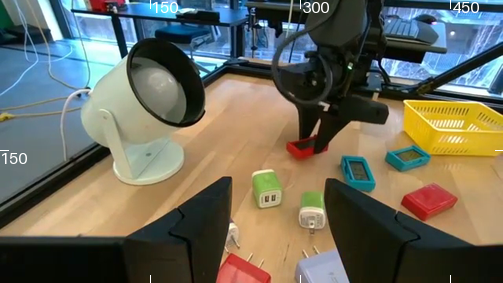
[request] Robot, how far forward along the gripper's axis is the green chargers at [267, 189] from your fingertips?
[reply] Approximately 7.2 inches.
